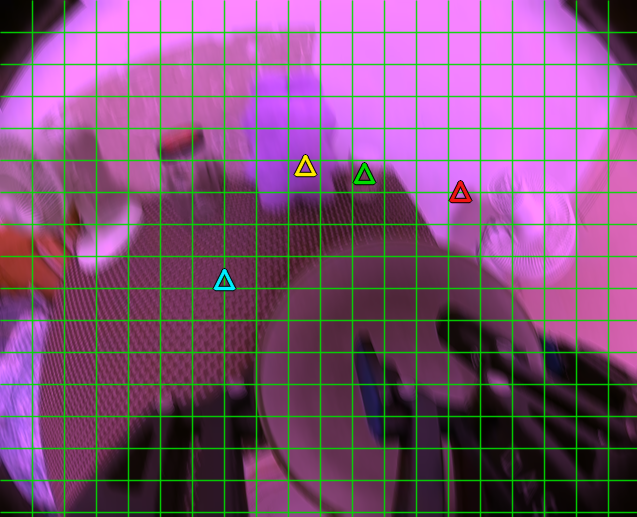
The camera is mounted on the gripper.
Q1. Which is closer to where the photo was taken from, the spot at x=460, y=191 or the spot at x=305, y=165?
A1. The spot at x=305, y=165, it seems.

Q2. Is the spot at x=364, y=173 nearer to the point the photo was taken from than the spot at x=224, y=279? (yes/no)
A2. No

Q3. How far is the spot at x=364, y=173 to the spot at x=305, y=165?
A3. Somewhere around 9.9 cm.

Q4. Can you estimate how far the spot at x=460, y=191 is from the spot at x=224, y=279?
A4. My estimate is 61.3 cm.

